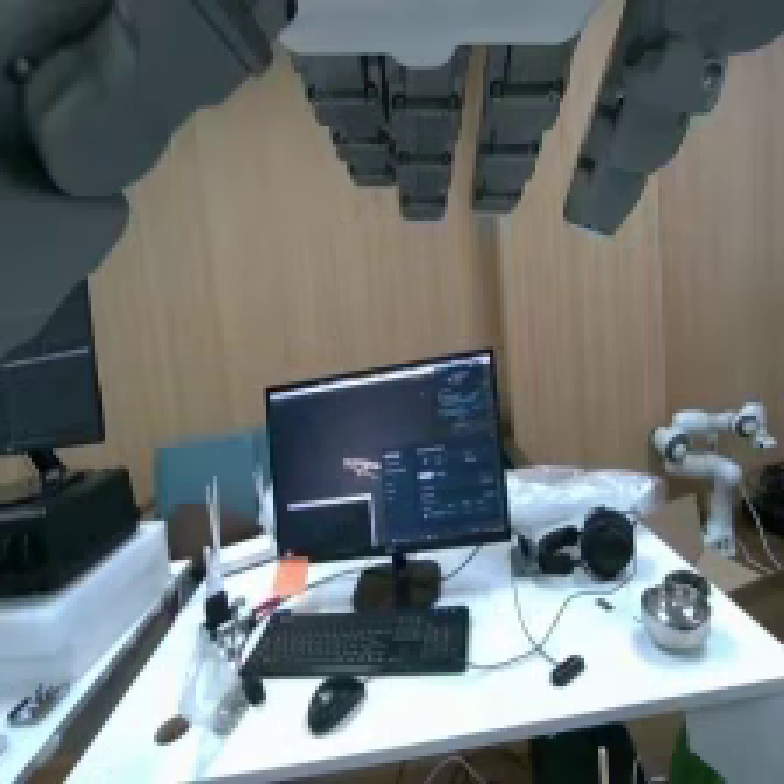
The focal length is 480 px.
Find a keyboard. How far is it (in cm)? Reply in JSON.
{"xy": [358, 642], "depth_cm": 96.5}
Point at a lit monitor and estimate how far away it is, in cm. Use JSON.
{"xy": [386, 463], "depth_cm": 111.0}
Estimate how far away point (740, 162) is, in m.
2.799
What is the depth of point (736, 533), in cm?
270.5
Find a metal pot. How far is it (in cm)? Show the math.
Position in the image: (677, 610)
Edge pixels: (642, 616), (708, 616)
Apparent size = 708 - 642 = 66 px
Real size: about 10.8 cm
Distance from the camera = focal length * real size / apparent size = 480 * 10.8 / 66 = 78.5 cm
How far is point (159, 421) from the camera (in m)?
2.778
